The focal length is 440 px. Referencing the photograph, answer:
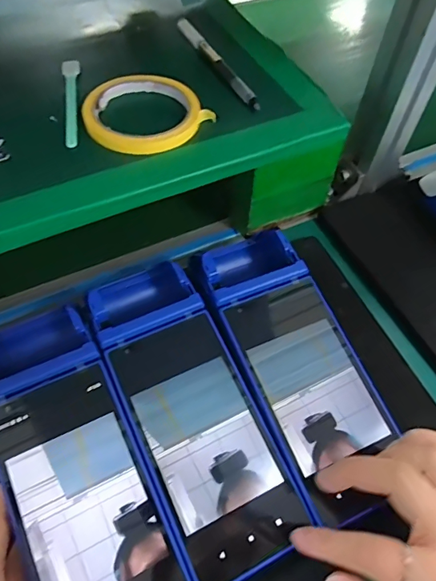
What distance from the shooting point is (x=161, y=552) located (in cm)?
25.5

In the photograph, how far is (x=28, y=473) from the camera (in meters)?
0.26

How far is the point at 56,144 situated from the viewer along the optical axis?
1.110 feet

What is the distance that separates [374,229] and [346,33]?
1.363ft

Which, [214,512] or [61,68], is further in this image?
[61,68]

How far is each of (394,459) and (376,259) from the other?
0.726ft

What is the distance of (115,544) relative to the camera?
0.835 feet

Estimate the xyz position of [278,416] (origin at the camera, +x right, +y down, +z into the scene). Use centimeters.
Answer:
(4.1, 8.5, 29.6)

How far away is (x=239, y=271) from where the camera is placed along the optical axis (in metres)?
0.39

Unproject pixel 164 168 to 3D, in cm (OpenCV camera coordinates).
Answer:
(-4.4, -9.8, 35.5)

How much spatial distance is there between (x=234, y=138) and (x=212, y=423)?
22.8 centimetres

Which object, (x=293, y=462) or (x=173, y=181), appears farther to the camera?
(x=173, y=181)

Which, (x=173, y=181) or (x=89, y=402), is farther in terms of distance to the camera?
(x=173, y=181)

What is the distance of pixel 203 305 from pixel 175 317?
0.073 ft

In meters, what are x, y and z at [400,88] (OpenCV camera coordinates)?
(0.150, -0.166, 0.361)

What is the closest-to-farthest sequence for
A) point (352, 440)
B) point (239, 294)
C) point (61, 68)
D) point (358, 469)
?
point (358, 469) → point (352, 440) → point (239, 294) → point (61, 68)

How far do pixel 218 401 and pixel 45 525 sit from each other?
125mm

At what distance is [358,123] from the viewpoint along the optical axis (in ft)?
1.37

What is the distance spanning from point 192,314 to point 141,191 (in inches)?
4.34

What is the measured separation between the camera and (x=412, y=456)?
0.23m

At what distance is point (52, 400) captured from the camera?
11.14 inches

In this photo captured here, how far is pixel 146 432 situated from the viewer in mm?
283

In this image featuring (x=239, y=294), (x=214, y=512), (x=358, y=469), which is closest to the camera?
(x=358, y=469)
